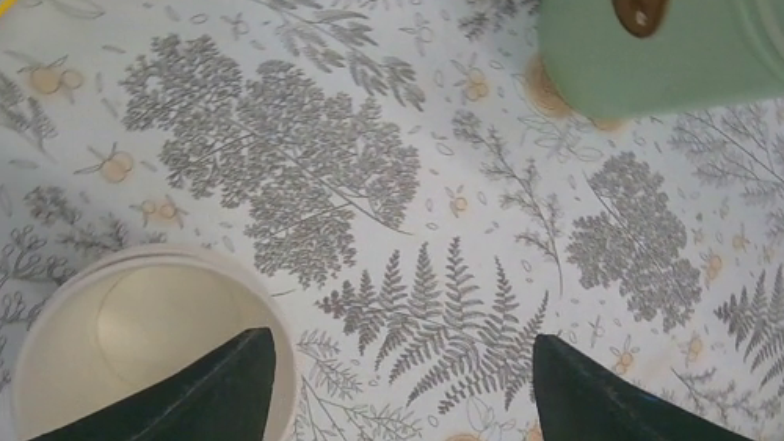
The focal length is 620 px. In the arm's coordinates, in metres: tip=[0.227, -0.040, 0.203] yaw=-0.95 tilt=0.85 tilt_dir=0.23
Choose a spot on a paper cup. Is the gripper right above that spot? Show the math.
Paper cup: pixel (152, 308)
Spot straight below the gripper: (264, 271)
Error right in the image ≈ -0.055 m
Error up in the image ≈ -0.013 m
Image right, in the arm's axes = (cos(yaw), sin(yaw)) = (cos(-0.95), sin(-0.95)) = (0.582, -0.813)
Image up, in the arm's axes = (-sin(yaw), cos(yaw)) = (0.813, 0.582)
Move = error right × image right + error up × image up = -0.055 × (0.582, -0.813) + (-0.013) × (0.813, 0.582) = (-0.043, 0.037) m
Target = tip + move = (0.227, -0.040) + (-0.043, 0.037) = (0.184, -0.003) m
Length of the move = √((-0.043)² + 0.037²) = 0.057 m
Lined up (within 0.02 m)? 0.057 ≥ 0.02, so no
